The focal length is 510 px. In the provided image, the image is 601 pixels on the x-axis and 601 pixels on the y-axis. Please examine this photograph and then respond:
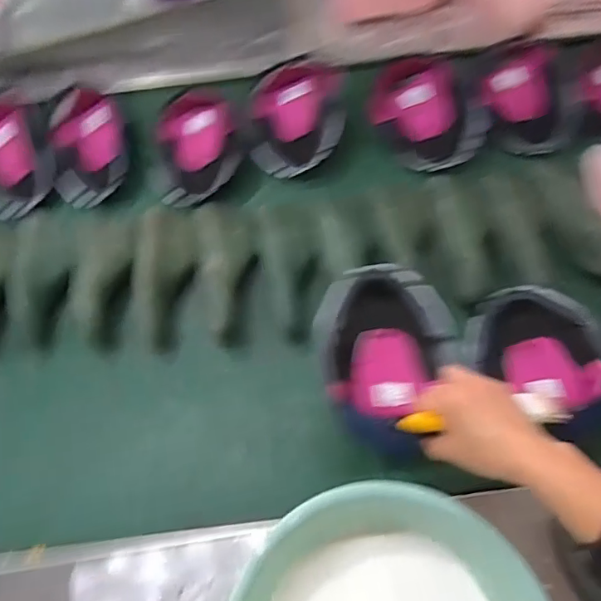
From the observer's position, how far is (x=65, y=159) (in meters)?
0.882

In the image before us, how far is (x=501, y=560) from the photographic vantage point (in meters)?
0.489

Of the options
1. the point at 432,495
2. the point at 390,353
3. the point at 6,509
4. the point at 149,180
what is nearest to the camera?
the point at 432,495

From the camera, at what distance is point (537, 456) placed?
0.409 meters

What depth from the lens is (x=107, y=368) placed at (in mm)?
727

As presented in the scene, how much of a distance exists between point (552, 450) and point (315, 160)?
1.910 ft

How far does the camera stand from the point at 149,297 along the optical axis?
0.739m

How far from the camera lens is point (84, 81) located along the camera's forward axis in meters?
0.953

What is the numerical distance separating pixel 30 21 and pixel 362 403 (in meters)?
1.062

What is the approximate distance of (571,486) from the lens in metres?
0.384

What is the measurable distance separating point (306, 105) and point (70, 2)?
616 millimetres

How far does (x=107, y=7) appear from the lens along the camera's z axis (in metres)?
1.081

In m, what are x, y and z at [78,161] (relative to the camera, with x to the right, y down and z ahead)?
(-0.380, -0.238, 0.875)

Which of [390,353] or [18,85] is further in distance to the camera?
[18,85]

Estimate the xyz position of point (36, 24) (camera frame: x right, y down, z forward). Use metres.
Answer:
(-0.548, -0.574, 1.063)

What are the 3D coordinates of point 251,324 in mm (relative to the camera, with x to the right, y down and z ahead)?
(-71, 35, 746)

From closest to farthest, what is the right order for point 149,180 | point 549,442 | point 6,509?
point 549,442 < point 6,509 < point 149,180

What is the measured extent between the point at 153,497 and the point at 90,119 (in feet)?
2.095

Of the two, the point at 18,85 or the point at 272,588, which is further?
the point at 18,85

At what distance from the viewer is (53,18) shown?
107.1 centimetres

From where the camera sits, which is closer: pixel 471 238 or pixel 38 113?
pixel 471 238

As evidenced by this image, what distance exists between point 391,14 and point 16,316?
34.64 inches

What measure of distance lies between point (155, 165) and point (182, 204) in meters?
0.092
